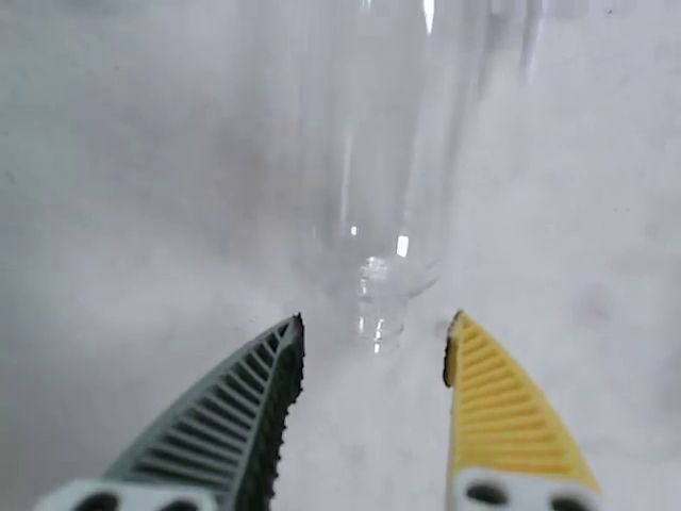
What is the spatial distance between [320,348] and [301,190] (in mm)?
53

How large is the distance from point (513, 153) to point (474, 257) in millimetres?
33

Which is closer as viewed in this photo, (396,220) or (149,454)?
(149,454)

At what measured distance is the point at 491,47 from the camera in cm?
13.8

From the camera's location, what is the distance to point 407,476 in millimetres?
170

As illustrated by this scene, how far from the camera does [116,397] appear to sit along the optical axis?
0.538 ft

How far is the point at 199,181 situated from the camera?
0.147 metres

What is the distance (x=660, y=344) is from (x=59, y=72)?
207 mm

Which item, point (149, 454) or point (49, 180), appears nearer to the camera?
point (149, 454)

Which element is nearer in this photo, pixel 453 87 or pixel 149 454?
pixel 149 454

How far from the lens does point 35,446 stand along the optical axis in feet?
0.555

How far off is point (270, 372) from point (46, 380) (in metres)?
0.102

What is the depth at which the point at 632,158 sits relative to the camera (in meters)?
0.146

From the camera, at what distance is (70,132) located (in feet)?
0.475

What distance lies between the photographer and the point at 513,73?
14.0 cm

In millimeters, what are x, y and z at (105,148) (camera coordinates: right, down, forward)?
(-71, -32, 145)

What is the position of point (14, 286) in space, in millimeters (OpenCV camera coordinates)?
(-106, 10, 156)

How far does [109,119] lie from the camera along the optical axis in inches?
5.66

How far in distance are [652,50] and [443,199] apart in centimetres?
7.3

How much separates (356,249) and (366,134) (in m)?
0.035

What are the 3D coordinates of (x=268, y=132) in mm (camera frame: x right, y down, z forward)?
(-22, -37, 144)
